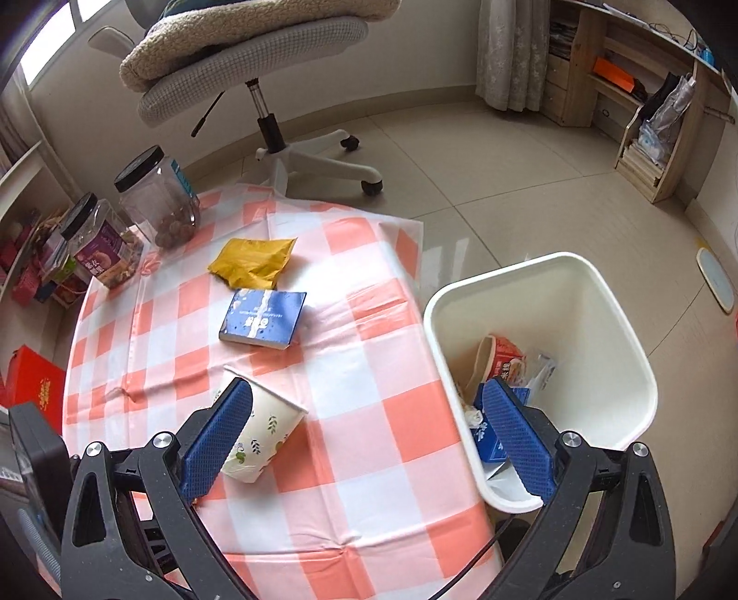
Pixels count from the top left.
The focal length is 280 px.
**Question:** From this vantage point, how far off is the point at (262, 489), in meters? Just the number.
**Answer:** 0.195

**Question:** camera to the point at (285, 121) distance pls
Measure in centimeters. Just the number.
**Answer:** 103.1

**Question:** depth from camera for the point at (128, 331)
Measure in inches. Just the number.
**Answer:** 12.2

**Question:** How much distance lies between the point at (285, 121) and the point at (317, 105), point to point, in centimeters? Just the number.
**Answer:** 16.0

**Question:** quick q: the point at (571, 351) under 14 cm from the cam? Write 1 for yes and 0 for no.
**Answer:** 0

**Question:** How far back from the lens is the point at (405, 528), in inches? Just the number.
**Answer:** 6.5

